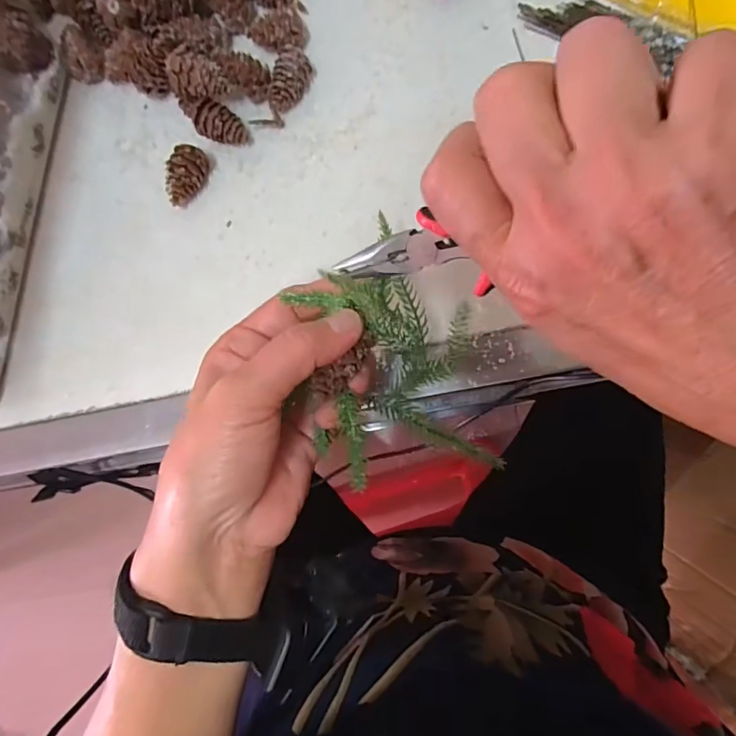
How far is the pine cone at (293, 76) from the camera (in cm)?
31.1
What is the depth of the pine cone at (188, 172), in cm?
31.0
